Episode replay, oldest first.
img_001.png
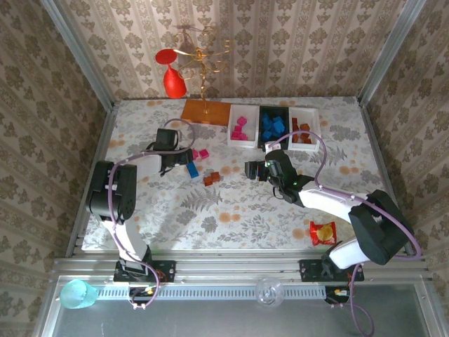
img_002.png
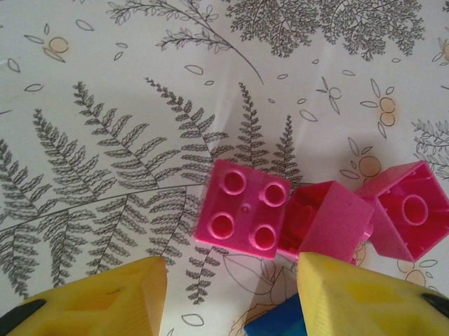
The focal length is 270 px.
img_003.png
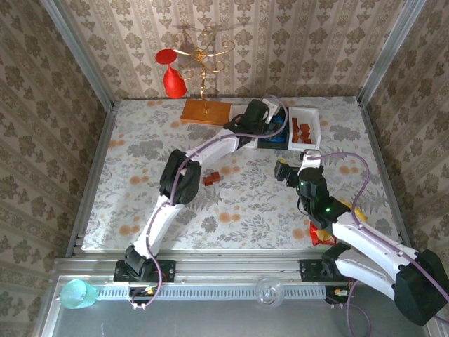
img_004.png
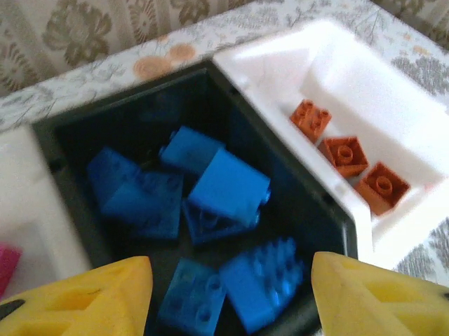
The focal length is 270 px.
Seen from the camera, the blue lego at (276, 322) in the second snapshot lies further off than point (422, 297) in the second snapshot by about 5 cm.
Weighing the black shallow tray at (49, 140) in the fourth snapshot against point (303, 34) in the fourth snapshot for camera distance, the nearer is the black shallow tray at (49, 140) in the fourth snapshot.
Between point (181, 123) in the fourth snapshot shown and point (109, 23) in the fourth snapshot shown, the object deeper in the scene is point (109, 23) in the fourth snapshot shown.
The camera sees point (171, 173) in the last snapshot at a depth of 20 cm.
